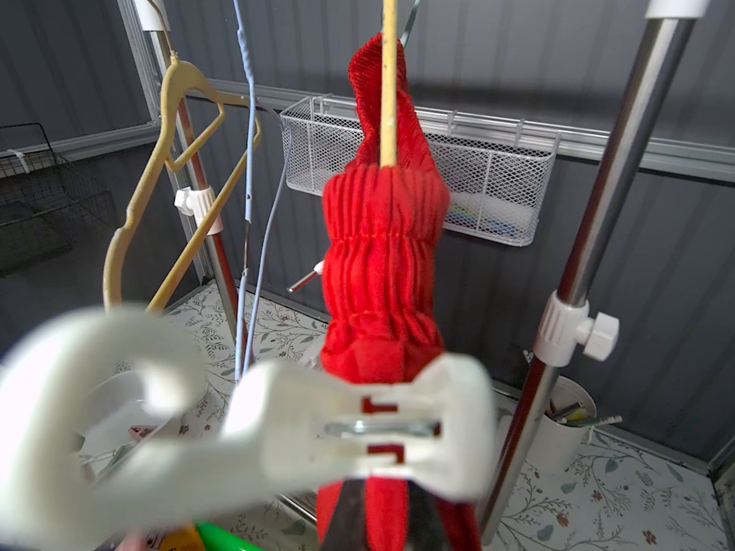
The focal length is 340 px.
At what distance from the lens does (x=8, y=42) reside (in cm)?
58.7

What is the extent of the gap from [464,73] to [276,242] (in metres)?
0.56

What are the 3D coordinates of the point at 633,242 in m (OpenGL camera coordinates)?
(0.378, 0.043, -0.463)

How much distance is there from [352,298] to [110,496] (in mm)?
62

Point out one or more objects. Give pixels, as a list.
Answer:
- white clothespin (254, 429)
- white mesh basket (488, 177)

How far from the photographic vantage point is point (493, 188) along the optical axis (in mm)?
415

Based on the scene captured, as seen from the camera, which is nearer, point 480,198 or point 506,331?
point 480,198

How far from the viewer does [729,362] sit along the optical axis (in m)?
0.47

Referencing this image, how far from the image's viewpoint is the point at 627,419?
589 mm

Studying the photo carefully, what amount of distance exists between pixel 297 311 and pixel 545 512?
62.9cm

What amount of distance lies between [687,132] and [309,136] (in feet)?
1.62

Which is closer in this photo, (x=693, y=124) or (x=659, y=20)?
(x=659, y=20)

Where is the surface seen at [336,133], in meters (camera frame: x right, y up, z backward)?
(-0.045, 0.200, -0.520)

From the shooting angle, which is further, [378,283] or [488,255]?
[488,255]

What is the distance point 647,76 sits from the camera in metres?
0.15

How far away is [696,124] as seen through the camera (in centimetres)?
37.1

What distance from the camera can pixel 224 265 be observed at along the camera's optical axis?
45.3 cm

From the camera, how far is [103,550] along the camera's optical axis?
1.113 feet
